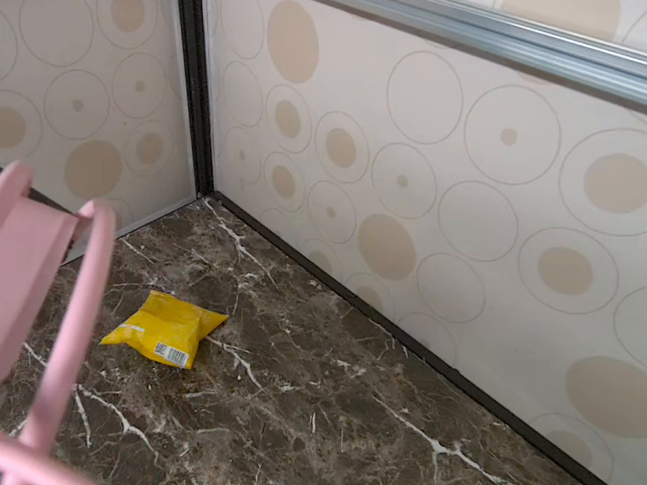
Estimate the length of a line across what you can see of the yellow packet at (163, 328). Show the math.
Physical size ≈ 9.7 cm
Edge pixels: (154, 360), (174, 297)
Size in pixels = √((174 - 154)² + (360 - 297)²) = 66 px
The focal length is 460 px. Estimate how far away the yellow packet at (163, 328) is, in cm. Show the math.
Depth = focal length × physical size / size in pixels = 460 × 9.7 / 66 = 67.6 cm
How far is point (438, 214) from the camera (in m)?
0.615
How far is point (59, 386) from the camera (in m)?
0.094
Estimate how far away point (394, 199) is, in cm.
66.0
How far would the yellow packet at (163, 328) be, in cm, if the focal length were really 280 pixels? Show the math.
Depth = focal length × physical size / size in pixels = 280 × 9.7 / 66 = 41.2 cm
